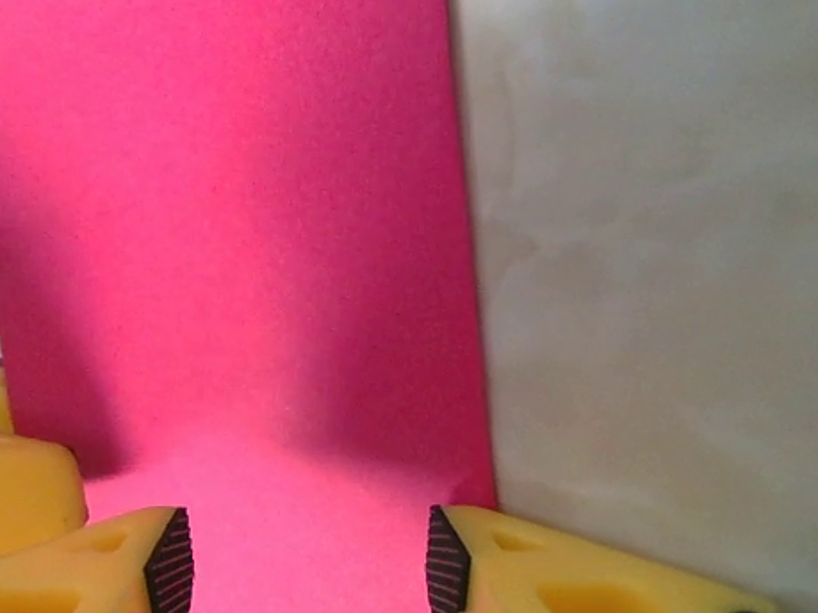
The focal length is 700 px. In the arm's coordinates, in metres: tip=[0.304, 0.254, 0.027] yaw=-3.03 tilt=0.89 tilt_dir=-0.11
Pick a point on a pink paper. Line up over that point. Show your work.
Pink paper: pixel (189, 40)
Spot straight below the gripper: (369, 508)
Gap right in the image ≈ -0.030 m
Gap up in the image ≈ 0.065 m
Image right, in the arm's axes = (cos(yaw), sin(yaw)) = (cos(-3.03), sin(-3.03)) = (-0.994, -0.111)
Image up, in the arm's axes = (-sin(yaw), cos(yaw)) = (0.111, -0.994)
Move = gap right × image right + gap up × image up = -0.030 × (-0.994, -0.111) + 0.065 × (0.111, -0.994) = (0.037, -0.061) m
Target = tip + move = (0.304, 0.254) + (0.037, -0.061) = (0.341, 0.193) m
Distance to move = √(0.037² + (-0.061)²) = 0.071 m
Lined up before moving (within 0.02 m)? 0.071 ≥ 0.02, so no
